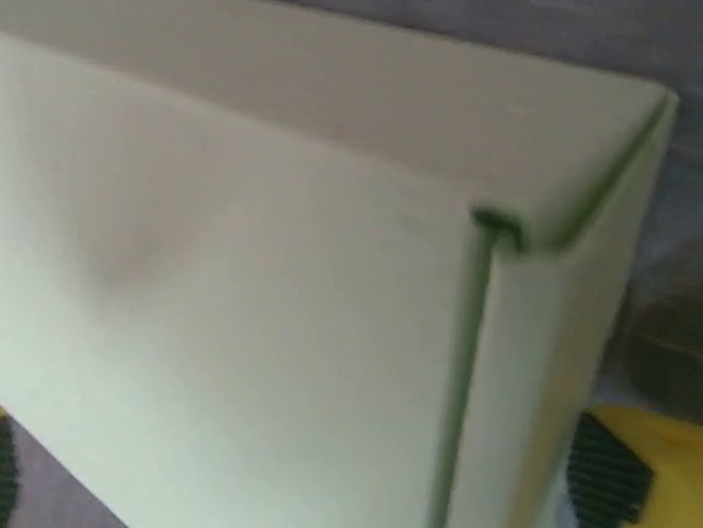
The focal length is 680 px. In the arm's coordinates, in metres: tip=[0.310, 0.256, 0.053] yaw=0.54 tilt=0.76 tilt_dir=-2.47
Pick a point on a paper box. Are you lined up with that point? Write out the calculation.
Paper box: pixel (285, 263)
Spot straight below the gripper: (292, 434)
Offset right in the picture ≈ 0.003 m
Offset up in the picture ≈ 0.033 m
Picture right, in the arm's axes = (cos(yaw), sin(yaw)) = (cos(0.54), sin(0.54)) = (0.858, 0.514)
Picture up, in the arm's axes = (-sin(yaw), cos(yaw)) = (-0.514, 0.858)
Move = offset right × picture right + offset up × picture up = 0.003 × (0.858, 0.514) + 0.033 × (-0.514, 0.858) = (-0.014, 0.030) m
Target = tip + move = (0.310, 0.256) + (-0.014, 0.030) = (0.296, 0.286) m
Length of the move = √((-0.014)² + 0.030²) = 0.033 m
Lined up (within 0.02 m)? 0.033 ≥ 0.02, so no
